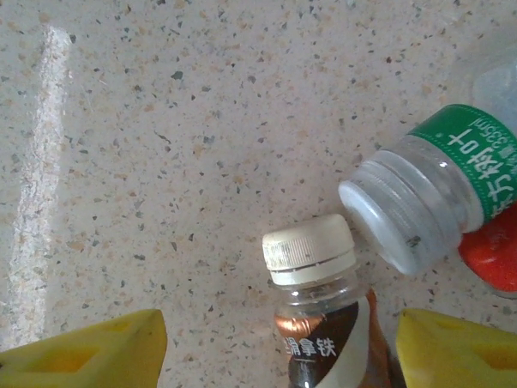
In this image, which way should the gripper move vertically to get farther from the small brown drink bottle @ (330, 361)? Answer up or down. up
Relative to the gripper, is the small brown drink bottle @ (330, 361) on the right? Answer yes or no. yes
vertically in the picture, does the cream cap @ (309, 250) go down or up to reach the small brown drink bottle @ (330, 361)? down
